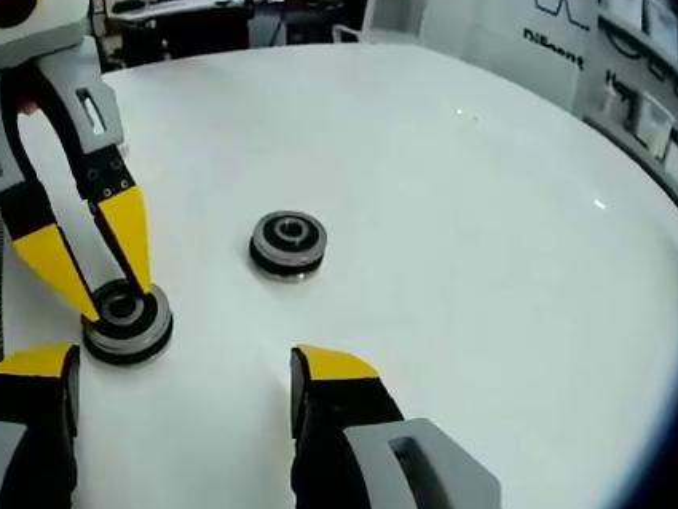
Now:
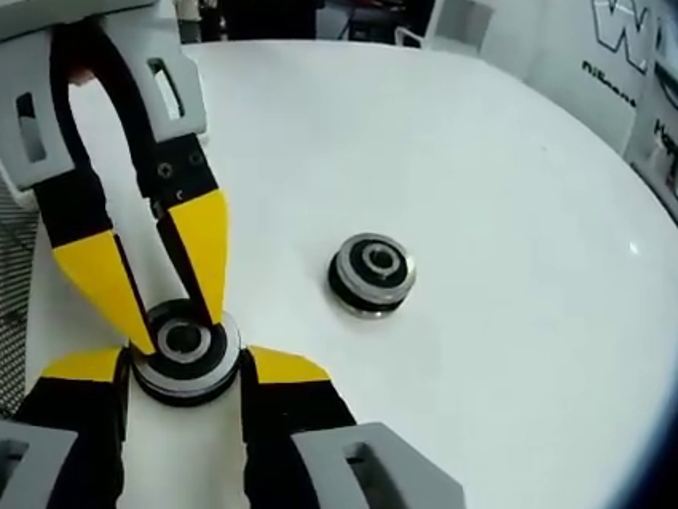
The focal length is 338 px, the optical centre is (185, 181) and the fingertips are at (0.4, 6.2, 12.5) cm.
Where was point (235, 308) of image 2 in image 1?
[165, 284]
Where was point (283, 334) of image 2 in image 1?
[212, 300]
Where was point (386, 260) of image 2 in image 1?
[297, 230]
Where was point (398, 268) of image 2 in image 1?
[308, 235]
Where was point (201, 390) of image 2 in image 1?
[140, 347]
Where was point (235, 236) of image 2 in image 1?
[153, 222]
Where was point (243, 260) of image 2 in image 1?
[174, 245]
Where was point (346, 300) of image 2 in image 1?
[266, 268]
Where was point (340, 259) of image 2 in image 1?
[256, 234]
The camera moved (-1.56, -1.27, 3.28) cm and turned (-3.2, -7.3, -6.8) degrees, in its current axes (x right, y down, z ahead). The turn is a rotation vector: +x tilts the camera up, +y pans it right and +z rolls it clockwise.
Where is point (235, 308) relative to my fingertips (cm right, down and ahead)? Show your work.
In image 1: (165, 284)
Lens distortion: too large to triangulate
Depth by eye ≈ 14.5 cm
Right of the camera ≈ 2.3 cm
Down from the camera ≈ 5.8 cm
From the fingertips = (right, down, depth) − fingertips = (2.3, 5.8, 14.5) − (0.4, 6.2, 12.5) = (1.9, -0.4, 2.0) cm
Is that point where the fingertips would close? no
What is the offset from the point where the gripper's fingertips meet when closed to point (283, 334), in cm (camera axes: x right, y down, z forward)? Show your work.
In image 1: (212, 300)
Lens distortion: too large to triangulate
Depth by eye ≈ 13.2 cm
Right of the camera ≈ 4.3 cm
Down from the camera ≈ 6.7 cm
From the fingertips = (right, down, depth) − fingertips = (4.3, 6.7, 13.2) − (0.4, 6.2, 12.5) = (3.9, 0.5, 0.7) cm
Is that point where the fingertips would close? maybe
